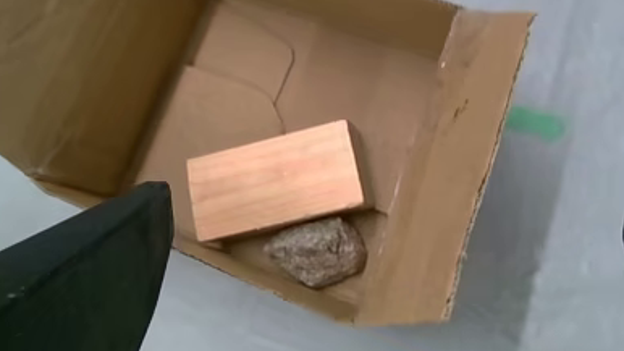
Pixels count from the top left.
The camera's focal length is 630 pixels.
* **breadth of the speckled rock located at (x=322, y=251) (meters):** 0.060
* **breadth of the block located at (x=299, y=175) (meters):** 0.061
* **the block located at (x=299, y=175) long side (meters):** 0.121
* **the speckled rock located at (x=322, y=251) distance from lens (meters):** 0.430
